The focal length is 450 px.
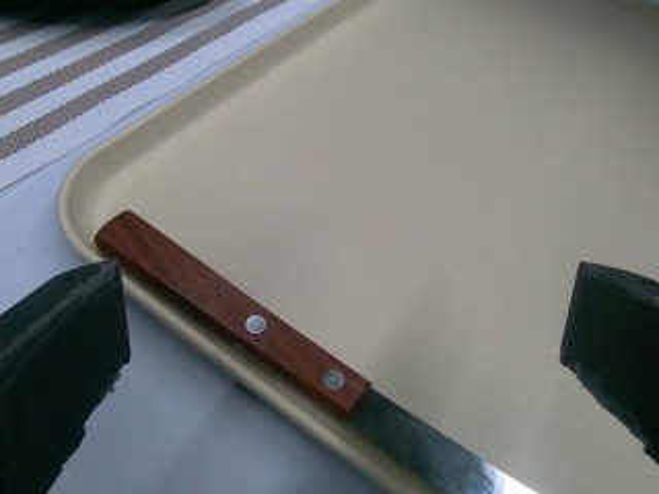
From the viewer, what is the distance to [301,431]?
0.128 meters

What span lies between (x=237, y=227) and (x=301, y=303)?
1.51 inches

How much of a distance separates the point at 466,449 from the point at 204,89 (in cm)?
16.9

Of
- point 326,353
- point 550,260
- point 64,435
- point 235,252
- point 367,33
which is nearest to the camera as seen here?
point 64,435

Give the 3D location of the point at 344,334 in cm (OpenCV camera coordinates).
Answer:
(0.5, 2.9, 14.6)

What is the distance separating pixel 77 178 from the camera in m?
0.151

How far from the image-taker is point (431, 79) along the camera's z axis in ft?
0.799

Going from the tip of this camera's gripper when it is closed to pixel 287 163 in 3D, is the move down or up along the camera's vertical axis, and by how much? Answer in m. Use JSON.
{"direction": "up", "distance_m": 0.043}

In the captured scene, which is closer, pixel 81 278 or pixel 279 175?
pixel 81 278

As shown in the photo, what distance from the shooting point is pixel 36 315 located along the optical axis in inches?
2.44

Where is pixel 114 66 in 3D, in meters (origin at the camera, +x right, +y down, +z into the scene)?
(-0.104, -0.087, 0.210)

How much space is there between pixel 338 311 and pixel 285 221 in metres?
0.042

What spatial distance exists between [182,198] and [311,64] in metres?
0.110

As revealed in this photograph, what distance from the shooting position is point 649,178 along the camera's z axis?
226mm

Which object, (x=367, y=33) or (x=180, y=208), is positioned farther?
(x=367, y=33)

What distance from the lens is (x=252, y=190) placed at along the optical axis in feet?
0.576

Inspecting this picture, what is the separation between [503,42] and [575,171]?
0.373 ft

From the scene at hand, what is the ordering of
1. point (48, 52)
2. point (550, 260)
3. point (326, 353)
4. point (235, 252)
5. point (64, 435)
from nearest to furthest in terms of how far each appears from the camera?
point (64, 435)
point (326, 353)
point (235, 252)
point (550, 260)
point (48, 52)

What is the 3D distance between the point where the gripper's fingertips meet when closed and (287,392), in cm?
4.0

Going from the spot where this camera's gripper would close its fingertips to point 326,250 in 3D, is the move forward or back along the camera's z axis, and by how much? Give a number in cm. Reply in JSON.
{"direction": "forward", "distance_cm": 5.1}

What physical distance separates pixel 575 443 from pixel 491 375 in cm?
3.0

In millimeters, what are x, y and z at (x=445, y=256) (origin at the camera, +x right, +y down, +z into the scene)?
(44, 4, 173)

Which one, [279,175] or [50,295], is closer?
[50,295]

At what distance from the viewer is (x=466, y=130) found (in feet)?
0.728

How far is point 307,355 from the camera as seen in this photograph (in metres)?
0.129

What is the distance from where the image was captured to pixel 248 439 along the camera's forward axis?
12.4 centimetres

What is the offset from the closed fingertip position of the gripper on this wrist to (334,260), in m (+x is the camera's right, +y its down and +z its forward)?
(-0.002, -0.003, 0.049)
